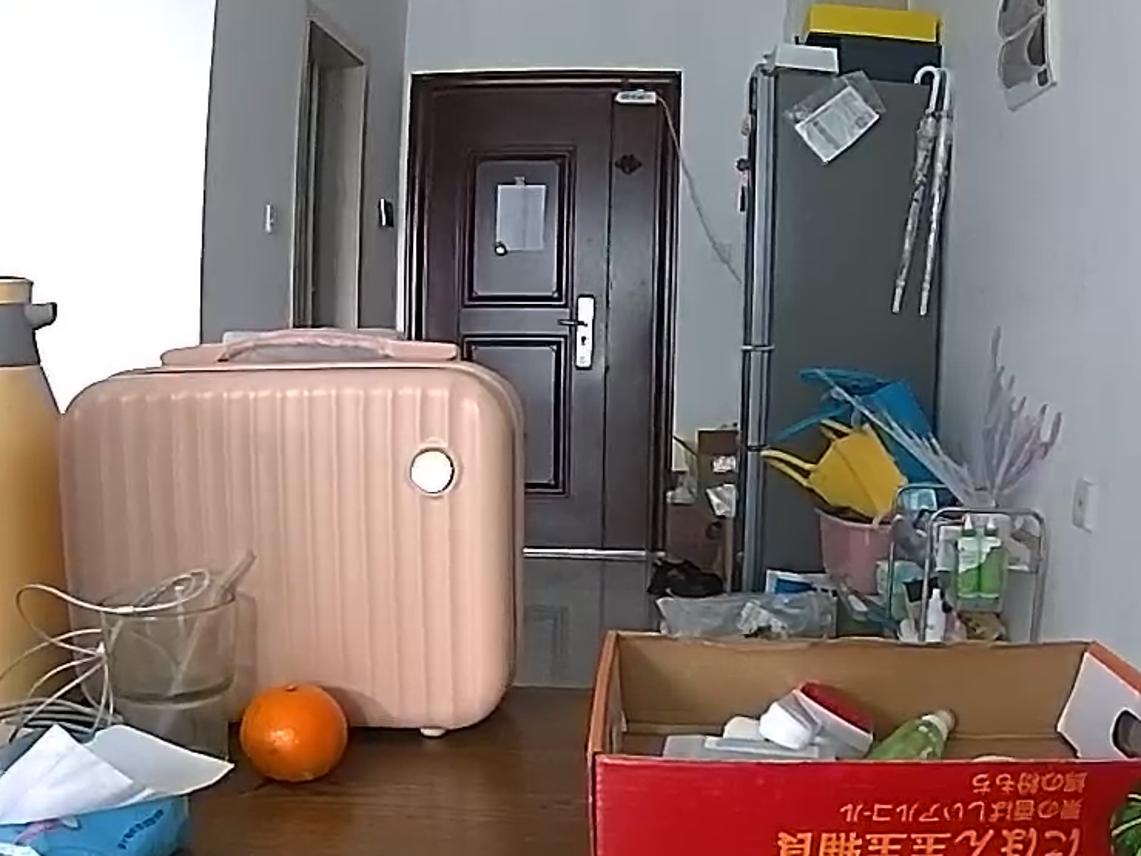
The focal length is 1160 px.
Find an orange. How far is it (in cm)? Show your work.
Location: (295, 733)
Edge pixels: (294, 685), (294, 784)
Span in the image = 784 − 685 = 99 px
Real span ≈ 5.7 cm
Distance from the camera = focal length × real span / span in the image = 1160 × 5.7 / 99 = 66.8 cm
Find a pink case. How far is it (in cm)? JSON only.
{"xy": [292, 540], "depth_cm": 68.7}
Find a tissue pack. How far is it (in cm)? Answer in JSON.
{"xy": [37, 841], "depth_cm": 43.4}
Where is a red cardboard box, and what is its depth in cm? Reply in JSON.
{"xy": [908, 841], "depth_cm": 53.5}
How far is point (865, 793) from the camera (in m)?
0.527
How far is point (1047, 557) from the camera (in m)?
2.297
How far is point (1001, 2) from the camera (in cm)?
245.8
